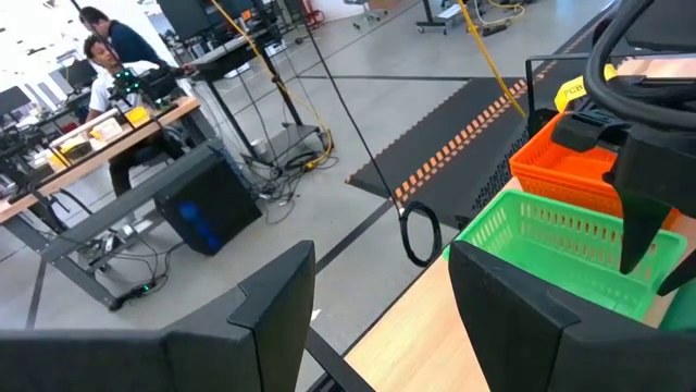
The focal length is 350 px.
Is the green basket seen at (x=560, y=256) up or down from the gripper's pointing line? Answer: down
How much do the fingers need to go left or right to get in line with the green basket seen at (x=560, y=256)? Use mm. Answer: right by 201 millimetres
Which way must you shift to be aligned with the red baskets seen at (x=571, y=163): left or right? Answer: right
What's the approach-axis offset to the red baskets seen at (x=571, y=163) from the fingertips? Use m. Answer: 0.313 metres
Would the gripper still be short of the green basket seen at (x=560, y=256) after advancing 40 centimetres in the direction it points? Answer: no
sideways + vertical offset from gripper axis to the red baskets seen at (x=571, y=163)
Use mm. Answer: right by 254 millimetres / down by 48 millimetres
